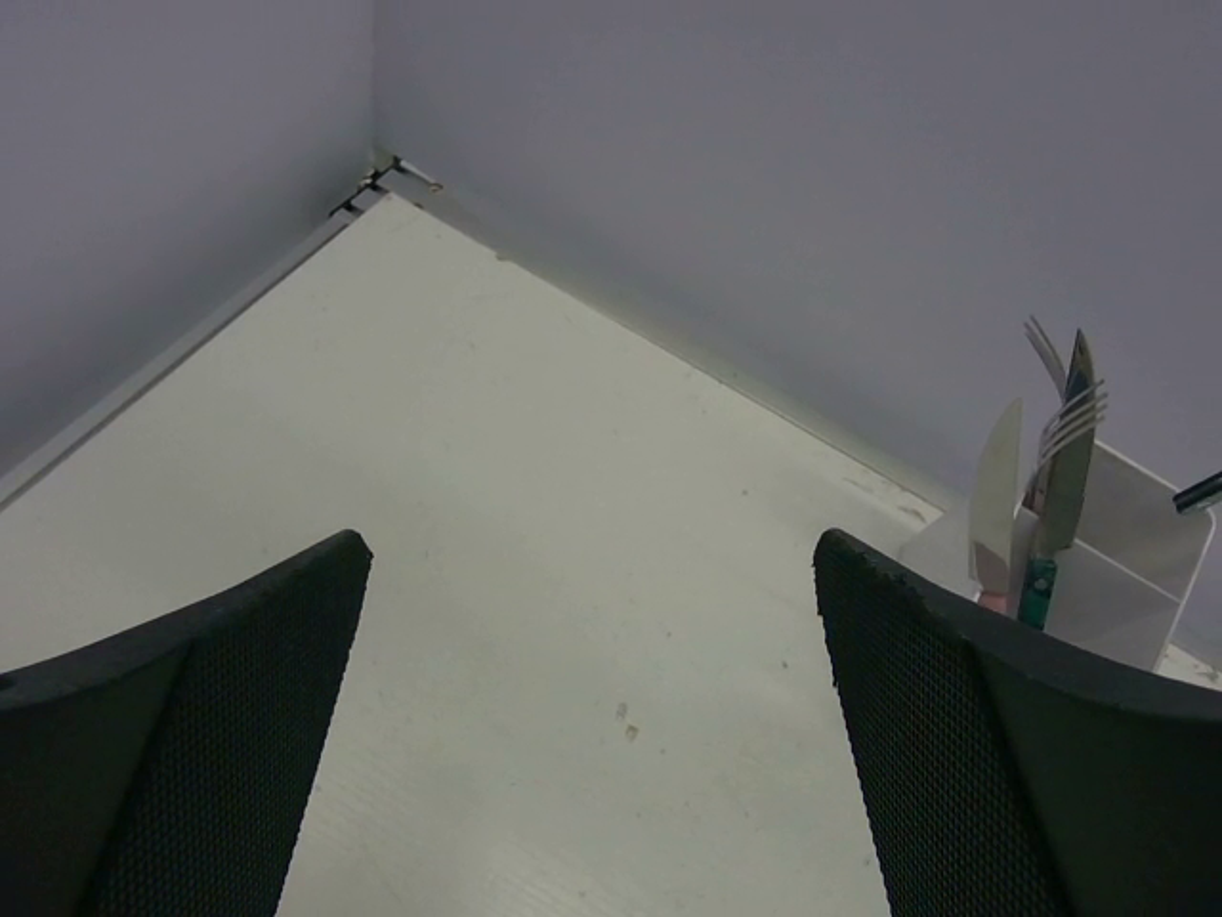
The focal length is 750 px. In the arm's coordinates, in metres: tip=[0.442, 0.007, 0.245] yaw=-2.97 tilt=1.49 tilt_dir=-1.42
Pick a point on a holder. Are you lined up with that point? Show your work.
Holder: at (1117, 566)
Going straight down, the gripper lands at: (452, 820)
Error right in the picture ≈ 0.297 m
Error up in the picture ≈ 0.107 m
Picture right, in the arm's axes = (cos(yaw), sin(yaw)) = (cos(-2.97), sin(-2.97)) = (-0.985, -0.171)
Picture up, in the arm's axes = (-sin(yaw), cos(yaw)) = (0.171, -0.985)
Move = error right × picture right + error up × picture up = 0.297 × (-0.985, -0.171) + 0.107 × (0.171, -0.985) = (-0.274, -0.156) m
New position = tip + move = (0.442, 0.007) + (-0.274, -0.156) = (0.168, -0.149) m
Distance to move = √((-0.274)² + (-0.156)²) = 0.315 m
Lined up (within 0.02 m)? 0.315 ≥ 0.02, so no
